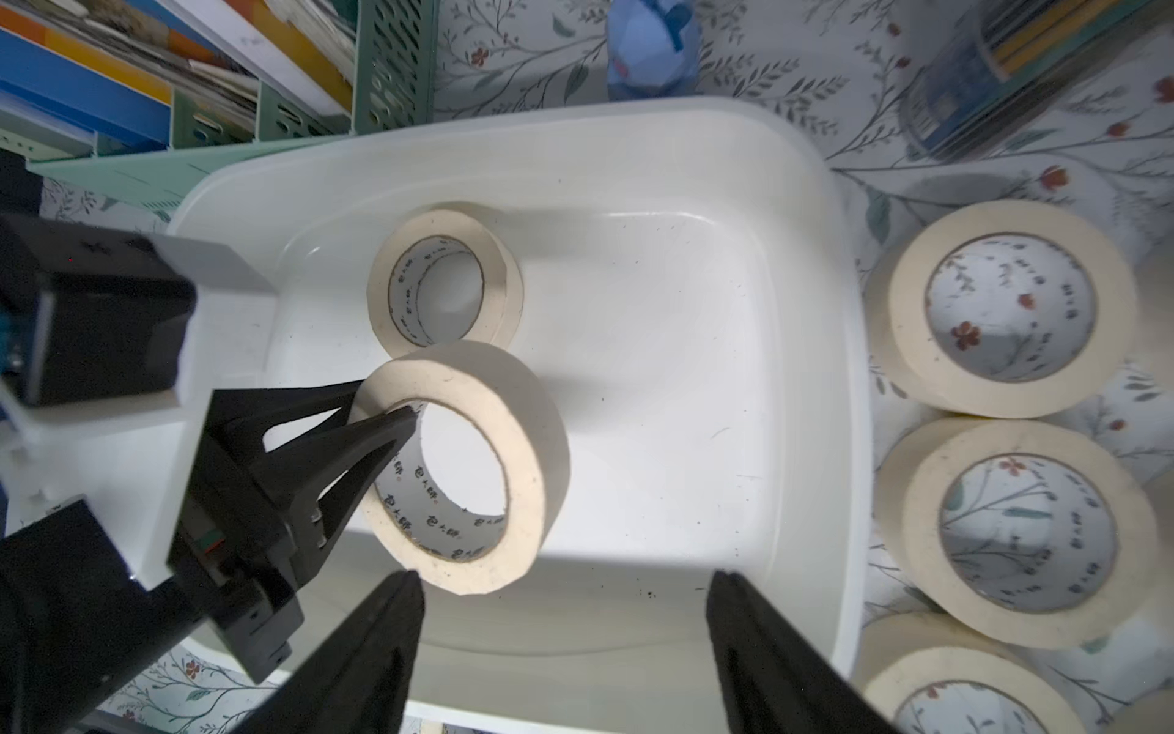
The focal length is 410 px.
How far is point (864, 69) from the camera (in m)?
0.291
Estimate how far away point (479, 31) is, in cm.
36.1
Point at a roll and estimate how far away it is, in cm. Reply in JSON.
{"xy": [1000, 307], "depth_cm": 26.6}
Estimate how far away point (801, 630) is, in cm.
22.9
